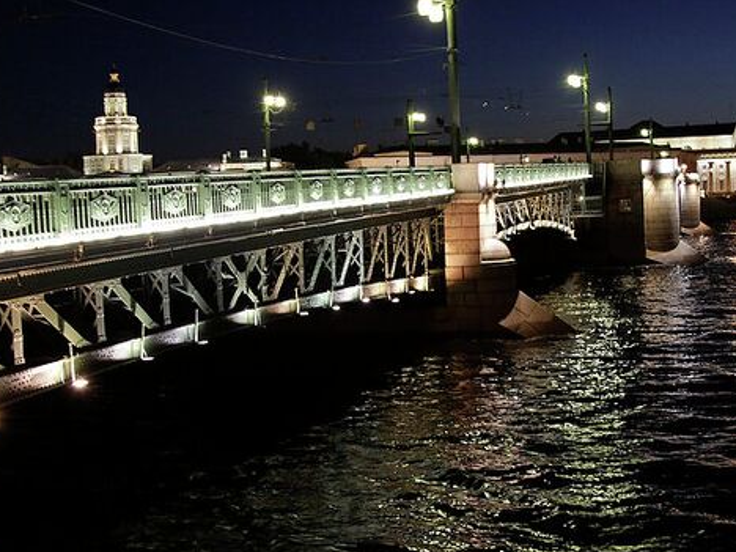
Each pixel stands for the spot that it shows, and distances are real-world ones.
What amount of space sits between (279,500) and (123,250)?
4.55 meters

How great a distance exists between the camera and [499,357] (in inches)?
1253

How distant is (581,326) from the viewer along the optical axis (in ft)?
128

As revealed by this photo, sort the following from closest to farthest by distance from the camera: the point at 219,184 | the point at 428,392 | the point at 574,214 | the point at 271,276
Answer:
the point at 219,184 → the point at 428,392 → the point at 271,276 → the point at 574,214

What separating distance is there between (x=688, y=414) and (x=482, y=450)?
520 centimetres

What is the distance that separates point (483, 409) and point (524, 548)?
364 inches

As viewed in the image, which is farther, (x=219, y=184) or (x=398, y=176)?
(x=398, y=176)

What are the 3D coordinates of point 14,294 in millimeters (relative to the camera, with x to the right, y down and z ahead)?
(-4353, 233, 15067)

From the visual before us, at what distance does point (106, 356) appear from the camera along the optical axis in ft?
56.2

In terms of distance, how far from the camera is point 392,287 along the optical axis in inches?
1164

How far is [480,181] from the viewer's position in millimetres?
33718

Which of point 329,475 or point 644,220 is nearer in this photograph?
point 329,475

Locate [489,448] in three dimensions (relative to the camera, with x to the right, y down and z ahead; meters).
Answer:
(2.21, 3.13, 21.81)

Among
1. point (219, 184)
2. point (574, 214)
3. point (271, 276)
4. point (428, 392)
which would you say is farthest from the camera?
point (574, 214)

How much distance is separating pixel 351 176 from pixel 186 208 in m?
7.81

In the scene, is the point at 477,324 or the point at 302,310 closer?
the point at 302,310

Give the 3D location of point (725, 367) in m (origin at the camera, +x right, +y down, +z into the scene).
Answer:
(9.01, 2.30, 30.10)

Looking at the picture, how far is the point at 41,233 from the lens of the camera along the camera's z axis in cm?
1572

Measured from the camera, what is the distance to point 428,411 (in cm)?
2541

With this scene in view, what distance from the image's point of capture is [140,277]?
2785 centimetres

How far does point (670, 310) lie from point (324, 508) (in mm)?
27458

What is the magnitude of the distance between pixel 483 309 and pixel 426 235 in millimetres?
2853

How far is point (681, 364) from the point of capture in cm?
3093
